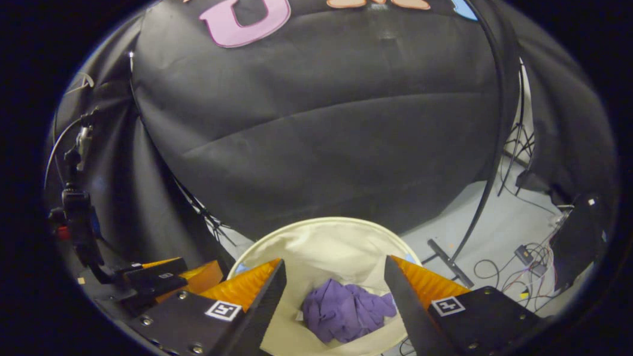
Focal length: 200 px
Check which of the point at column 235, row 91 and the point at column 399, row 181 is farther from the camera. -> Probably the point at column 399, row 181.
